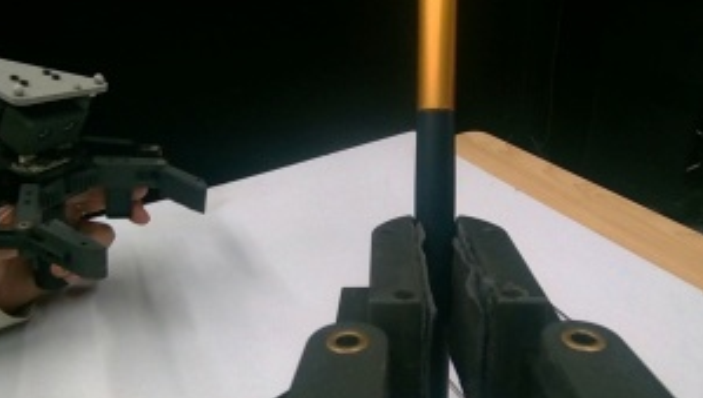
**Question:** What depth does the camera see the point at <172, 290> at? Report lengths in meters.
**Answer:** 0.419 m

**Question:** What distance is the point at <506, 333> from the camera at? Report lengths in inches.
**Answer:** 2.7 in

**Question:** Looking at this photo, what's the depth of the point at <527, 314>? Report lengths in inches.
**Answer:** 2.7 in

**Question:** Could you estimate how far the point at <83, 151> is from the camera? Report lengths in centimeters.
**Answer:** 37.1 cm

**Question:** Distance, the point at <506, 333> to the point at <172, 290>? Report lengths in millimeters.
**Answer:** 391 mm

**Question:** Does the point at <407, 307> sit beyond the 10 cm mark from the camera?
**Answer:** no

